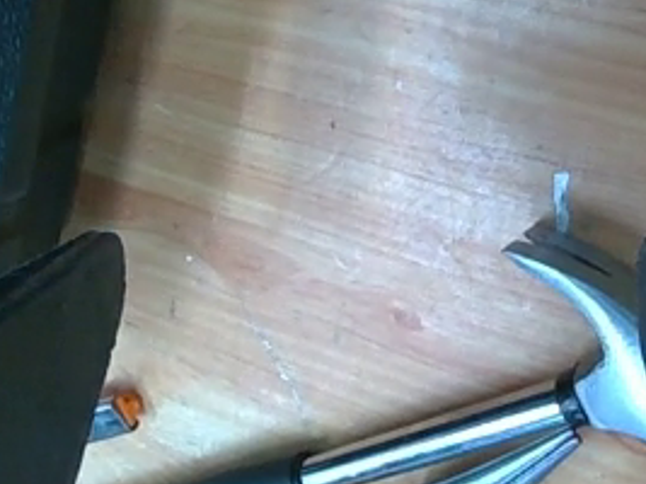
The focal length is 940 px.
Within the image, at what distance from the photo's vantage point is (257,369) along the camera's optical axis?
0.26 metres

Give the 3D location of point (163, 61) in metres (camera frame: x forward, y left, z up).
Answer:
(0.239, 0.040, 0.046)

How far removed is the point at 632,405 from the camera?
0.19 meters

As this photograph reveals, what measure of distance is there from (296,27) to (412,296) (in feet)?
0.22

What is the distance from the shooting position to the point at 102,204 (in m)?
0.27

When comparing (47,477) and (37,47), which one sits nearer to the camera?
(47,477)

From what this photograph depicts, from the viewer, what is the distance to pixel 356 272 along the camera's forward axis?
23.0 centimetres

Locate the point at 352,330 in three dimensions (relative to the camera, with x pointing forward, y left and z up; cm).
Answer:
(23.6, -0.8, -2.1)

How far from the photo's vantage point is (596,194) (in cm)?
19.2

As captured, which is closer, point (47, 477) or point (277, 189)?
point (47, 477)

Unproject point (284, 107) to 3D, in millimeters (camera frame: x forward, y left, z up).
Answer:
(224, 9, 32)

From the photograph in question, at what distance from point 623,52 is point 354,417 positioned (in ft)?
0.38

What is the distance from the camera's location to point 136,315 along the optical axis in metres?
0.27

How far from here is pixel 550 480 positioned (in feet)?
0.73

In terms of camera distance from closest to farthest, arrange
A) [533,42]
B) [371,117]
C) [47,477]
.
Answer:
[47,477]
[533,42]
[371,117]

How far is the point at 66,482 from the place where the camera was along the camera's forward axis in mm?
135

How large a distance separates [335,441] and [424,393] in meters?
0.03

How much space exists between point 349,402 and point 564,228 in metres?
0.08

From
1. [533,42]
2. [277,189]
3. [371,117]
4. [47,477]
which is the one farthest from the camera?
[277,189]

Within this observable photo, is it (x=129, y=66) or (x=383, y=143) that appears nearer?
(x=383, y=143)

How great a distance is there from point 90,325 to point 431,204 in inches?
3.70

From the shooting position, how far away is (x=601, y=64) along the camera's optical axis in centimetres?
18.2

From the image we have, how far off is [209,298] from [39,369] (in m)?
0.13
